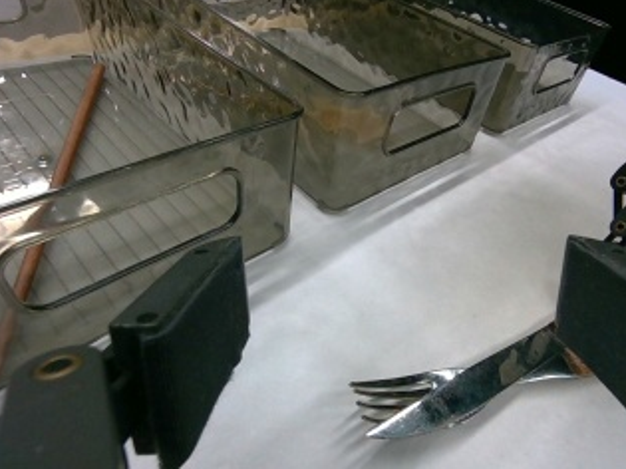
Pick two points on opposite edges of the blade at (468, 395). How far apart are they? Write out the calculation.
Real size ≈ 1.4 cm
Edge pixels: (457, 377), (476, 407)
Apparent size = √((476 − 457)² + (407 − 377)²) = 36 px
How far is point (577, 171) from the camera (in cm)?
34.3
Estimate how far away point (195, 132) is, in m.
0.261
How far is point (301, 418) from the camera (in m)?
0.164
